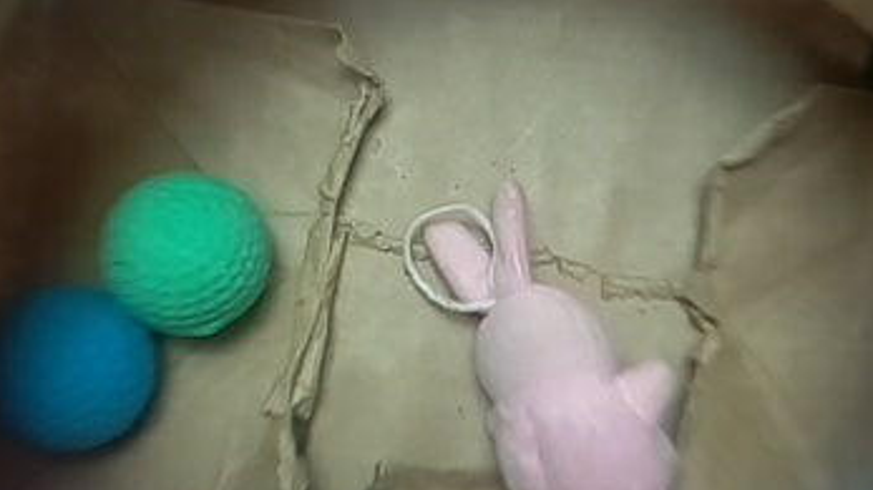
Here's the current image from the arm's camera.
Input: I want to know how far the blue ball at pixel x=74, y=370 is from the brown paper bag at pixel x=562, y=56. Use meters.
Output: The distance of the blue ball at pixel x=74, y=370 from the brown paper bag at pixel x=562, y=56 is about 0.153 meters.
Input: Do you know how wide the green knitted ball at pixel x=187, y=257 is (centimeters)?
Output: The estimated width of the green knitted ball at pixel x=187, y=257 is 4.0 centimeters.
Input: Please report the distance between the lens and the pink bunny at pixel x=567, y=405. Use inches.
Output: The distance from the camera to the pink bunny at pixel x=567, y=405 is 8.0 inches.
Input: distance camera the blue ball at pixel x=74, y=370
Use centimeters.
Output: Seen from the camera, the blue ball at pixel x=74, y=370 lies at a depth of 19.2 centimeters.
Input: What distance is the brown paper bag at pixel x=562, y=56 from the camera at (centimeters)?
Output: From the viewpoint of this photo, the brown paper bag at pixel x=562, y=56 is 23.8 centimeters away.
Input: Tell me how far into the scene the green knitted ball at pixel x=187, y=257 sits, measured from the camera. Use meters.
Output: From the lens, the green knitted ball at pixel x=187, y=257 is about 0.191 meters away.
